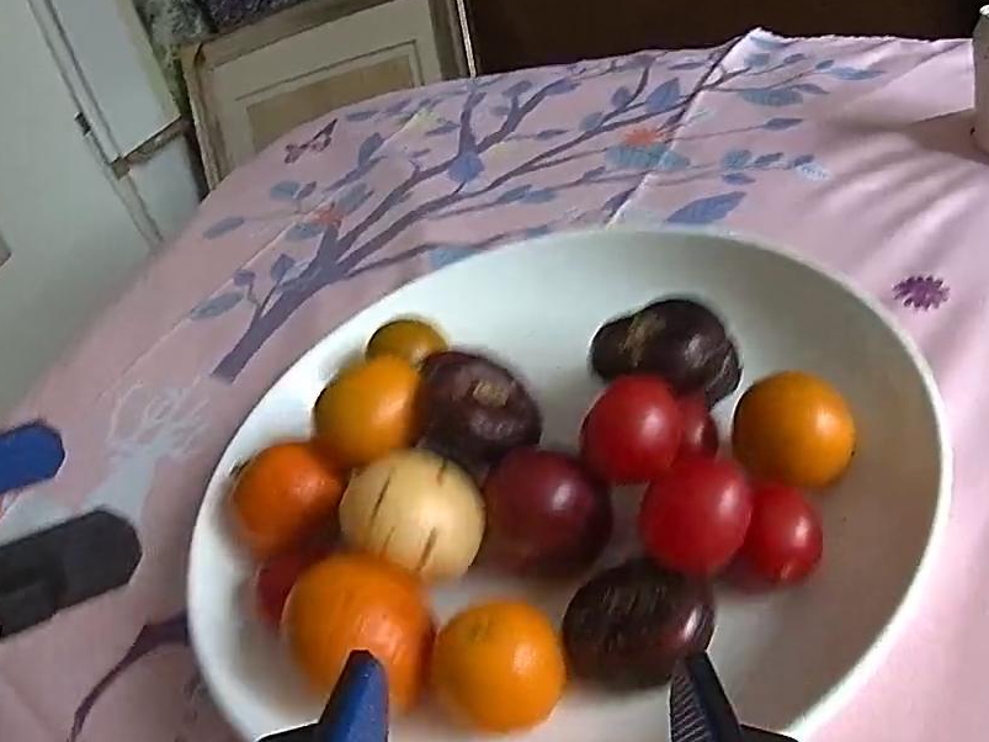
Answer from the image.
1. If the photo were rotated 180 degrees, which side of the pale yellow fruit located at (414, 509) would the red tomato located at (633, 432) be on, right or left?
left
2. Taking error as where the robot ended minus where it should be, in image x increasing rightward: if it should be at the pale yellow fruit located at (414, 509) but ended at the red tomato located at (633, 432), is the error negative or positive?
positive
